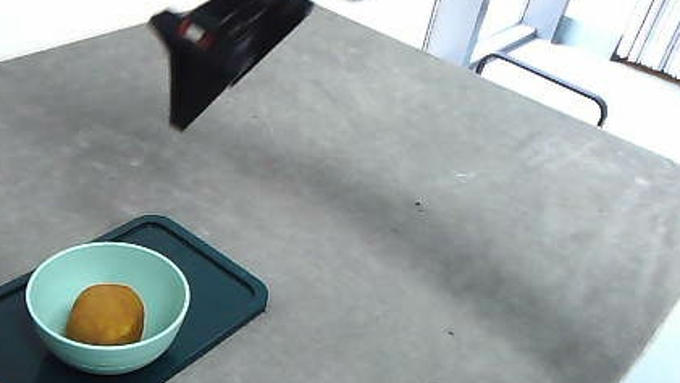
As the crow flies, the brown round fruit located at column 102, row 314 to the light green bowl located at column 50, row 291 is 63 mm.
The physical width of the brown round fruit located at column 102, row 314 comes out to 54 mm.
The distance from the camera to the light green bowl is 583 mm.
